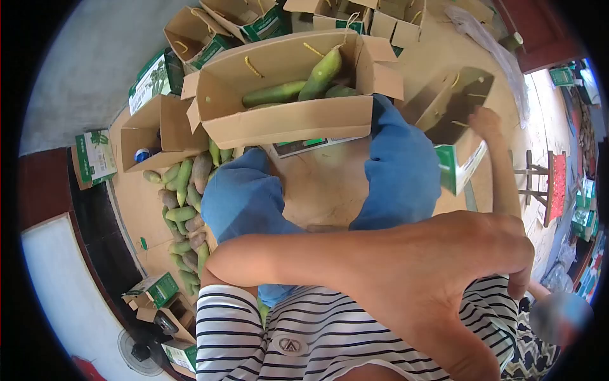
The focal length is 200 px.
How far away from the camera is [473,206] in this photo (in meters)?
0.656

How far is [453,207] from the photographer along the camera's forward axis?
67.3 cm

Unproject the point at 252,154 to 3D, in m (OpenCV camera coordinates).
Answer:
(-0.161, -0.081, 0.479)

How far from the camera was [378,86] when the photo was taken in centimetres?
31.1

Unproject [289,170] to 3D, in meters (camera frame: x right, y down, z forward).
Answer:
(-0.096, -0.059, 0.714)

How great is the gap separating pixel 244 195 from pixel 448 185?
1.870 feet

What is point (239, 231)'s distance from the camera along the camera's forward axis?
0.870 ft

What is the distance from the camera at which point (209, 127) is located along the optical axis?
35.8 cm

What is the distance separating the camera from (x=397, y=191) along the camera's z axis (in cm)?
25.9

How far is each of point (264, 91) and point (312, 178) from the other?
35.3 cm

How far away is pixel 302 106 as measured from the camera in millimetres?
328

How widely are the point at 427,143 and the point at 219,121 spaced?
1.270 feet

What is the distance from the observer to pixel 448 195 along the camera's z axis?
659mm

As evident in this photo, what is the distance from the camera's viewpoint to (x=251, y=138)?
0.397 meters

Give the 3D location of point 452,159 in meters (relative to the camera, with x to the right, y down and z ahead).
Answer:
(0.345, -0.067, 0.403)

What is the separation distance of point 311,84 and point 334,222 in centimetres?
49.4

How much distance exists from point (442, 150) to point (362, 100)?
240 millimetres
